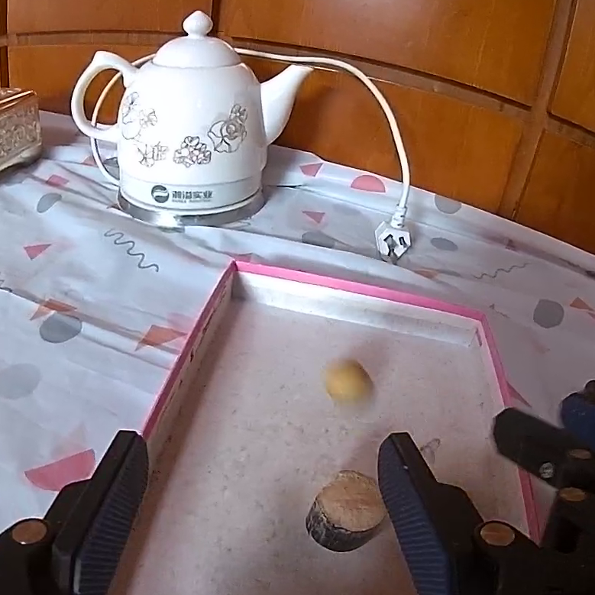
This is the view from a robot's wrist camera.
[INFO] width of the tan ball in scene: 30 millimetres
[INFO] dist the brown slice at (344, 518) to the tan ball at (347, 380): 107 millimetres
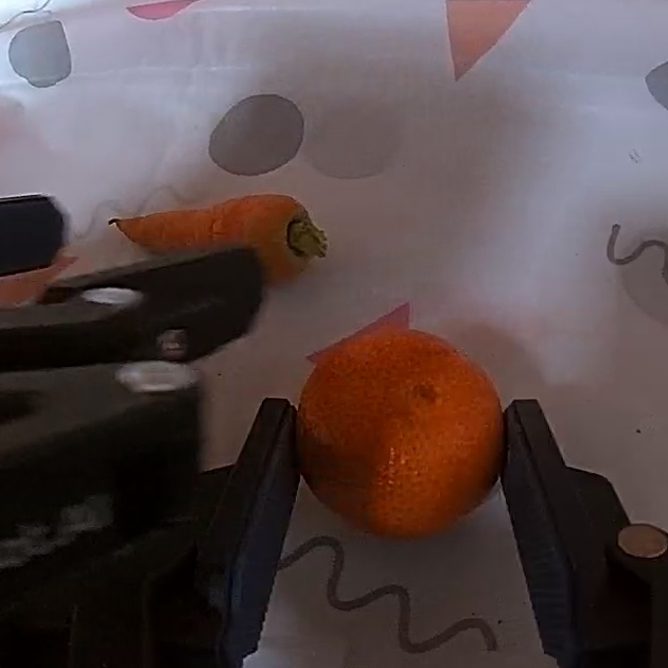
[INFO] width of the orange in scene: 38 millimetres
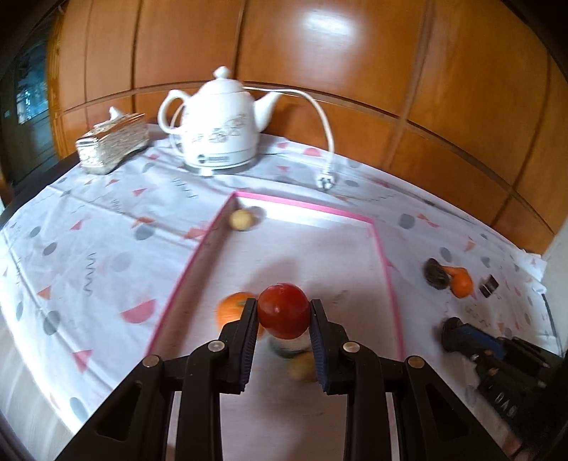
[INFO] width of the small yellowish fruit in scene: 29 millimetres
